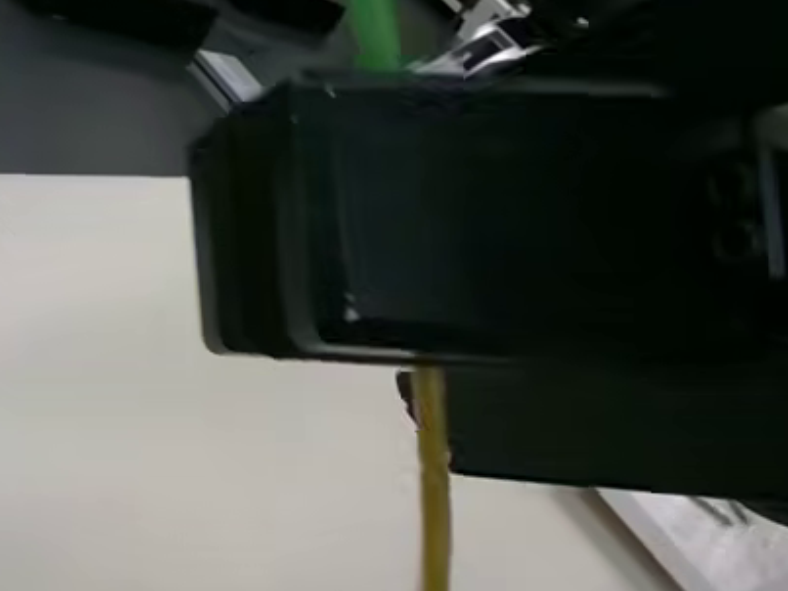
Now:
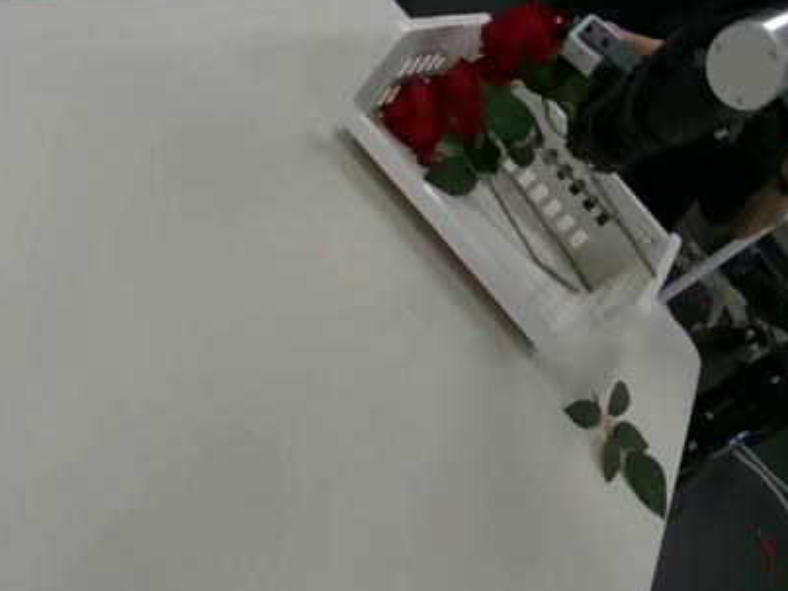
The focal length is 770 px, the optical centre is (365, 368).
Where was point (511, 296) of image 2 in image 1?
[655, 529]
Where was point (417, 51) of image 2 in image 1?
hidden
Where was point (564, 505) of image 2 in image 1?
out of view
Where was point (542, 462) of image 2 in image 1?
out of view
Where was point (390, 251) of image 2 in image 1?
hidden
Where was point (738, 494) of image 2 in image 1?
out of view
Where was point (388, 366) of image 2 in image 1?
out of view
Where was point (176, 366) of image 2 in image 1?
out of view
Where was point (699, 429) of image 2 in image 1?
out of view
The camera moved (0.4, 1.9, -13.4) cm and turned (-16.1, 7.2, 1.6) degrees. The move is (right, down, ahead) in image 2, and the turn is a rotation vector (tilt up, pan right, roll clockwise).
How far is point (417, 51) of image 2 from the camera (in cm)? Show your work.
Match in image 1: hidden, so can't triangulate
Estimated depth: about 79.8 cm
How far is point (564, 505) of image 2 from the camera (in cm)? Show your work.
Match in image 1: out of view, so can't triangulate
Estimated depth: about 67.5 cm
